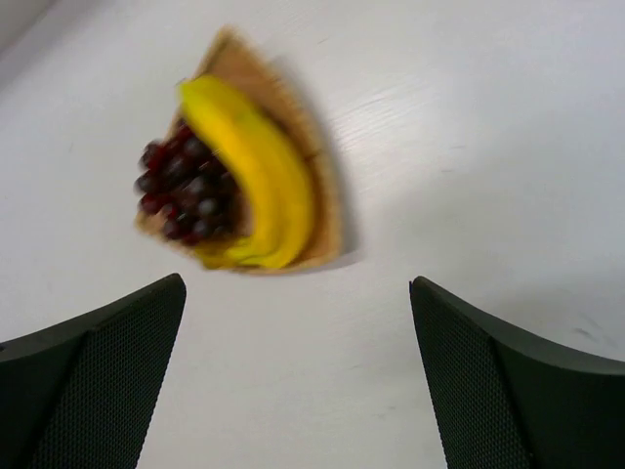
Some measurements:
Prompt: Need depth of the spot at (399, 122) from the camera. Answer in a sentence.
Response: Relative to the camera, the spot at (399, 122) sits at a depth of 351mm.

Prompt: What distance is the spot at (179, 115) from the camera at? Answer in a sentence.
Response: The estimated depth of the spot at (179, 115) from the camera is 374mm.

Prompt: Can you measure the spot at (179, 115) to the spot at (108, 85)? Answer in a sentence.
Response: The vector from the spot at (179, 115) to the spot at (108, 85) has a length of 156mm.

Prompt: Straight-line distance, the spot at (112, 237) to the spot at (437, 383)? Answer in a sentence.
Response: In the real scene, the spot at (112, 237) and the spot at (437, 383) are separated by 468mm, point to point.

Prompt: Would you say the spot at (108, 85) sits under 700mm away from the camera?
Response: yep

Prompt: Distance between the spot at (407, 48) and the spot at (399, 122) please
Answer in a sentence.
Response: The segment joining the spot at (407, 48) and the spot at (399, 122) has a length of 65mm.

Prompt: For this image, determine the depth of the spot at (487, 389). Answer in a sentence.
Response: In this image, the depth of the spot at (487, 389) is roughly 84mm.

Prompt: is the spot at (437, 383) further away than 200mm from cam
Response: nope

